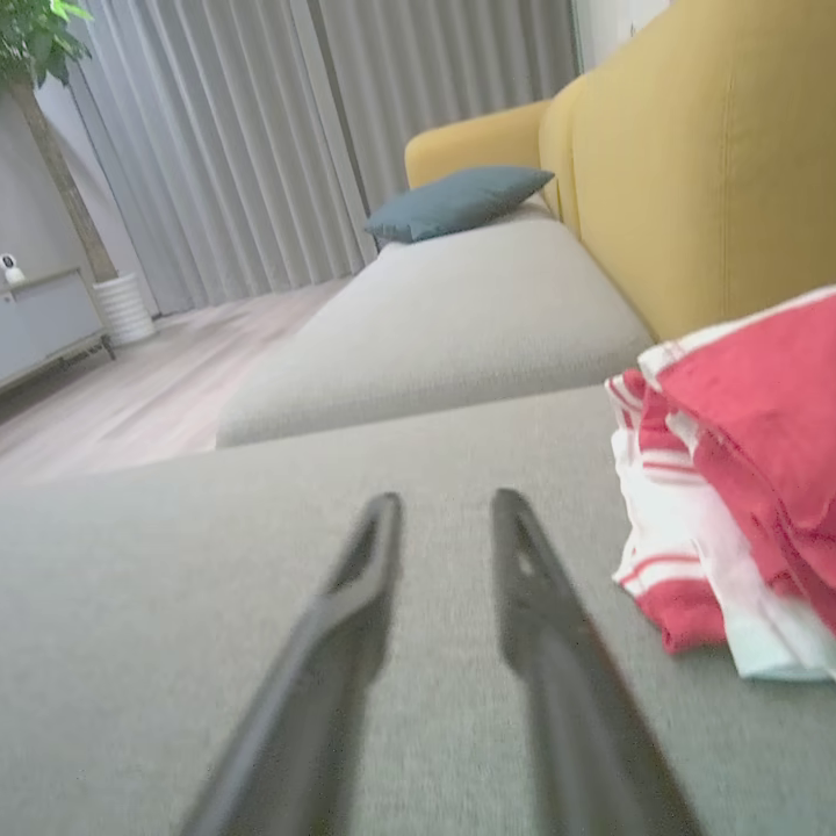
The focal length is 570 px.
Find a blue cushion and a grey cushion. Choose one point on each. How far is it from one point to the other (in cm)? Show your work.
Blue cushion: pixel (462, 201), depth: about 163.8 cm
Grey cushion: pixel (482, 317), depth: about 74.6 cm
Difference in the image plane: about 56.2 cm
Depth difference = 163.8 - 74.6 = 89.2 cm
Distance = sqrt(difference in the image plane^2 + depth difference^2) = sqrt(56.2^2 + 89.2^2) = 105.4 cm
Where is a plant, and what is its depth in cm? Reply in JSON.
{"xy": [7, 42], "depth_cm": 257.2}
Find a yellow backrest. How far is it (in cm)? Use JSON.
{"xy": [818, 143], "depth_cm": 44.9}
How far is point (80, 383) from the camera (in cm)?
271.9
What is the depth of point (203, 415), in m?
1.853
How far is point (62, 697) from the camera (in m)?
0.262
